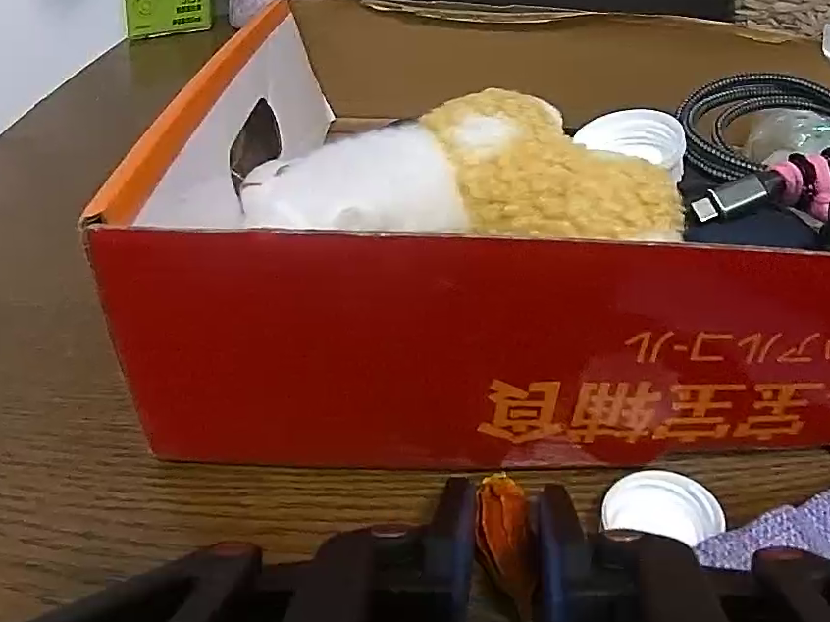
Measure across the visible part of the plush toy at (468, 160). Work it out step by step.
Actual span ≈ 10.7 cm
Opposite edges: (306, 155), (661, 167)
Span in pixels = √((661 - 306)² + (167 - 155)²) = 355 px
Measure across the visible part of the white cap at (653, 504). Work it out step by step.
Actual span ≈ 2.9 cm
Opposite edges: (604, 496), (724, 517)
Span in pixels = √((724 - 604)² + (517 - 496)²) = 122 px
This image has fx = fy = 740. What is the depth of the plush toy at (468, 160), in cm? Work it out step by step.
Depth = focal length × actual span / span in pixels = 740 × 10.7 / 355 = 22.3 cm
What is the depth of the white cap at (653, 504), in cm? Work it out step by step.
Depth = focal length × actual span / span in pixels = 740 × 2.9 / 122 = 17.6 cm
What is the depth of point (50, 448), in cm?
17.6
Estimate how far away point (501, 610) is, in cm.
15.2
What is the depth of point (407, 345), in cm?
15.4
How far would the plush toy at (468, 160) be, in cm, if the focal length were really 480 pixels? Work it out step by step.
Depth = focal length × actual span / span in pixels = 480 × 10.7 / 355 = 14.5 cm
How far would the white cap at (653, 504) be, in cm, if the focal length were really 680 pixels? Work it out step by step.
Depth = focal length × actual span / span in pixels = 680 × 2.9 / 122 = 16.2 cm
